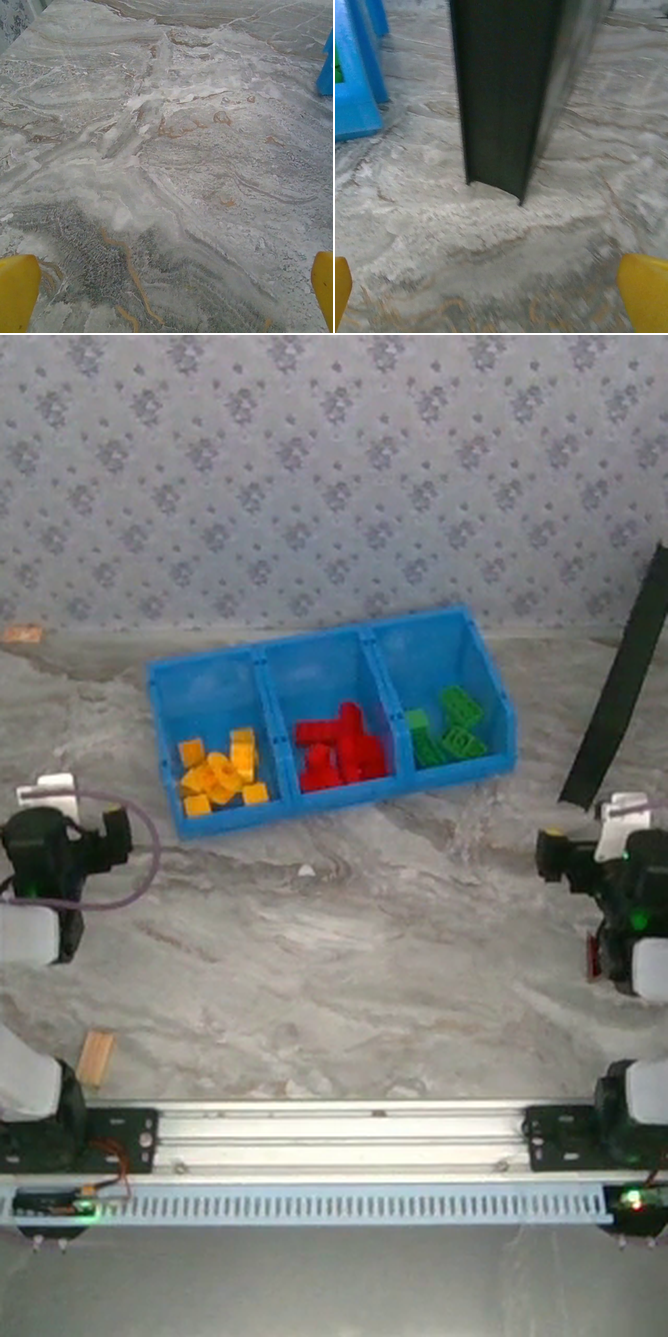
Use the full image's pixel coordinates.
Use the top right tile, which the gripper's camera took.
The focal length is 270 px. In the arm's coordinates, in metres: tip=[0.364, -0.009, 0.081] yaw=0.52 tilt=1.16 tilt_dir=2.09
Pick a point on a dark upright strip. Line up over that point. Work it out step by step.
Dark upright strip: at (509, 90)
Spot straight below the gripper: (486, 314)
Offset right in the picture: about 0.013 m
Offset up in the picture: about 0.072 m
Picture right, in the arm's axes = (cos(yaw), sin(yaw)) = (cos(0.52), sin(0.52)) = (0.868, 0.497)
Picture up, in the arm's axes = (-sin(yaw), cos(yaw)) = (-0.497, 0.868)
Move = offset right * picture right + offset up * picture up = 0.013 * (0.868, 0.497) + 0.072 * (-0.497, 0.868) = (-0.024, 0.069) m
Goal = tip + move = (0.364, -0.009) + (-0.024, 0.069) = (0.340, 0.060) m
Length of the move = sqrt((-0.024)^2 + 0.069^2) = 0.073 m
Lined up before the move (within 0.02 m)? 0.073 >= 0.02, so no
